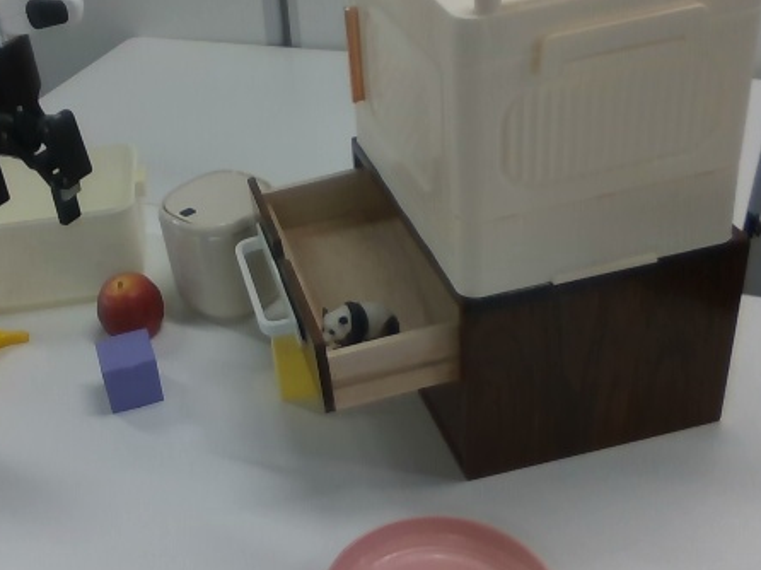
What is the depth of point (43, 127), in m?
0.854
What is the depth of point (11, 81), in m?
0.846
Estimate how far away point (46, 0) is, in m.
0.820
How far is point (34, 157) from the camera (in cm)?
88.1
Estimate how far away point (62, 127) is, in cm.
85.8
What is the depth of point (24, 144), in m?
0.882
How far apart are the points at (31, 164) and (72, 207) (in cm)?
5.2
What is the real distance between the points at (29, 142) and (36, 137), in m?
0.012
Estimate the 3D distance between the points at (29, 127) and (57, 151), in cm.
3.3
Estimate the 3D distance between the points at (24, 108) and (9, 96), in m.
0.017
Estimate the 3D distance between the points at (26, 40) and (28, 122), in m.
0.067
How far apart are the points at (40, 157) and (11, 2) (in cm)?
13.5
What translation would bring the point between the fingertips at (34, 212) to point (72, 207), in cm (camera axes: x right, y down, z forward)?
4.1, -0.2, -4.2
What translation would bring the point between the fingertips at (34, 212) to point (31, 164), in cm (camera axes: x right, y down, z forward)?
1.0, -3.7, -6.3
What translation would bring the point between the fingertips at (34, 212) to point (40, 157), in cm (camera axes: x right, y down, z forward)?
1.7, -4.3, -6.2
